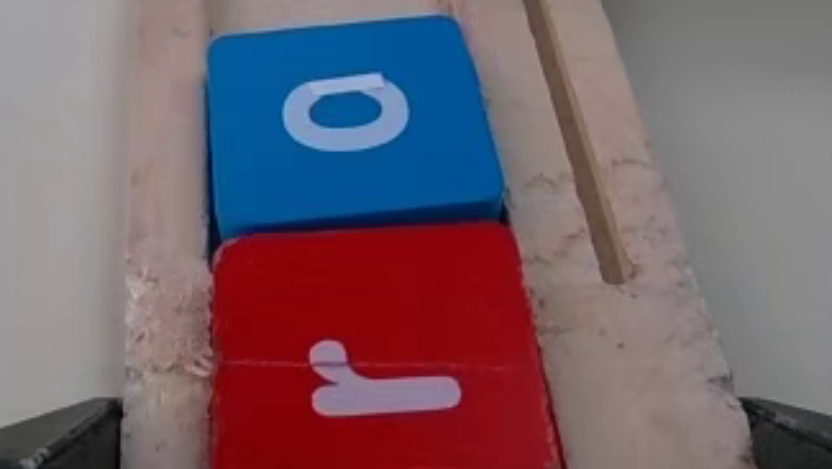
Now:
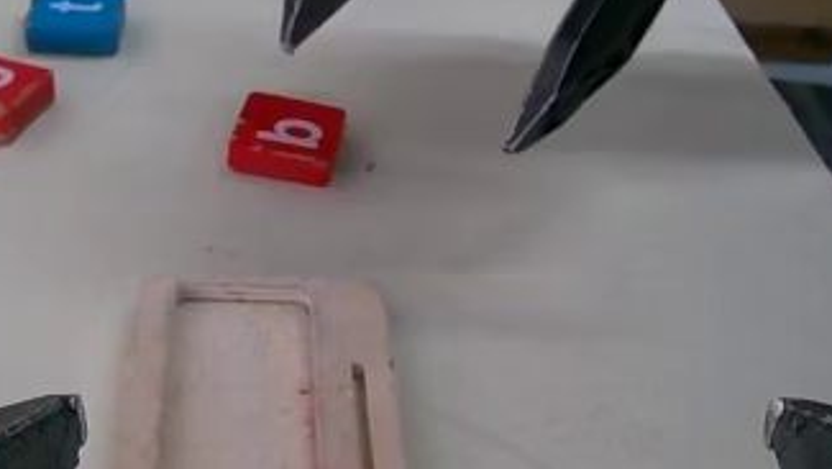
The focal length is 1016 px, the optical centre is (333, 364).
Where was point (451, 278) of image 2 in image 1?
out of view
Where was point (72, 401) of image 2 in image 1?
on the gripper
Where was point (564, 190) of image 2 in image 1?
out of view
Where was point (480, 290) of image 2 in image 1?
out of view
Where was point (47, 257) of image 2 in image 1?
out of view
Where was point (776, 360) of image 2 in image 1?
out of view
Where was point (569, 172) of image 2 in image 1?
out of view
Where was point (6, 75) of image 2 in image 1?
out of view
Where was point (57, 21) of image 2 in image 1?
out of view
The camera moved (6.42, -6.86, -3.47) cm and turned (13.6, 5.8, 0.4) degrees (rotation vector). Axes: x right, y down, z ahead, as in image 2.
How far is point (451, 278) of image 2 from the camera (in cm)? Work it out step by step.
Match in image 1: out of view, so can't triangulate
Estimated depth ≈ 26.7 cm
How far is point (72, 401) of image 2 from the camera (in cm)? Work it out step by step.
Match in image 1: it moves with the camera, so can't triangulate
Estimated depth ≈ 10.1 cm
